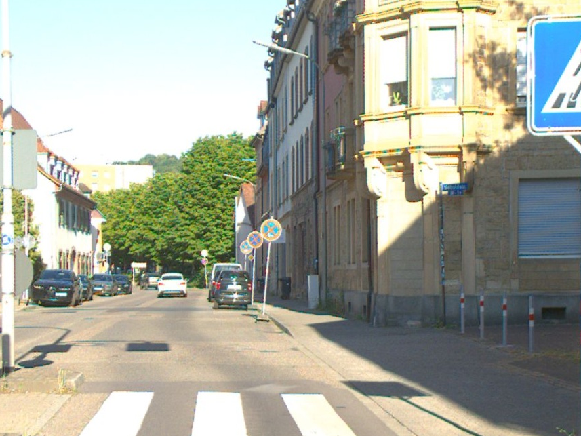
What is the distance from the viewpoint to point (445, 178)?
26.0 metres

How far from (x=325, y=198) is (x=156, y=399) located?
25.8 m

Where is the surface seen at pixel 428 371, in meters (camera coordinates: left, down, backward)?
(-2.00, 2.12, -15.88)

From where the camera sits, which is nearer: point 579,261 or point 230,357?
point 230,357

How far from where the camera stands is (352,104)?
110 ft

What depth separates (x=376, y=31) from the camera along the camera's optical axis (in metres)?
26.8

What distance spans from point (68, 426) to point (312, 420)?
241 cm

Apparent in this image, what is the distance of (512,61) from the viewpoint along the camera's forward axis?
2600cm

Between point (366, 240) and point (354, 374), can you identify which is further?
point (366, 240)

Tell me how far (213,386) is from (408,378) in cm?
294

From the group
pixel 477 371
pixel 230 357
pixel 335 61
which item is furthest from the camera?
pixel 335 61

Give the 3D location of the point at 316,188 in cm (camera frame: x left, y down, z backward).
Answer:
(-100, -109, -4212)

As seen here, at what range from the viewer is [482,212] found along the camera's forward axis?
2596 cm

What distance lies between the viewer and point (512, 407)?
11.8 meters

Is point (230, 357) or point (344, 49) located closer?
point (230, 357)

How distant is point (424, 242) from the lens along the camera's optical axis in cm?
2614

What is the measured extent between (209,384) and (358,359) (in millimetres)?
4774

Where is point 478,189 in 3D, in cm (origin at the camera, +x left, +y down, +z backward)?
(-443, -63, -2596)

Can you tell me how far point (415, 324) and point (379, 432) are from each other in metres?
16.0

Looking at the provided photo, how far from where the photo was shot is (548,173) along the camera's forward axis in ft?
85.2

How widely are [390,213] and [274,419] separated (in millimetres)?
16298

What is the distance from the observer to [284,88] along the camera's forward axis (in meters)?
56.4

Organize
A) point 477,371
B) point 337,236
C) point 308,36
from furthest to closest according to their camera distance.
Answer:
point 308,36
point 337,236
point 477,371
